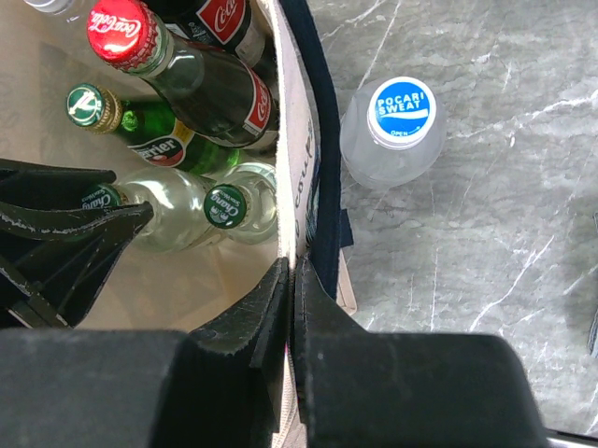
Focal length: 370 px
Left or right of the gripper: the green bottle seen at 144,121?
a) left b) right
a) left
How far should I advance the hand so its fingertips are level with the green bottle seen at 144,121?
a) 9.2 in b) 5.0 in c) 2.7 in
b) 5.0 in
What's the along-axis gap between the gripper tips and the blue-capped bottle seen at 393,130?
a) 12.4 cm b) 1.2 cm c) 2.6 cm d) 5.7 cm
d) 5.7 cm
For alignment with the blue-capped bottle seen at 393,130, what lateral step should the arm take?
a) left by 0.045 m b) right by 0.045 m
b) right by 0.045 m
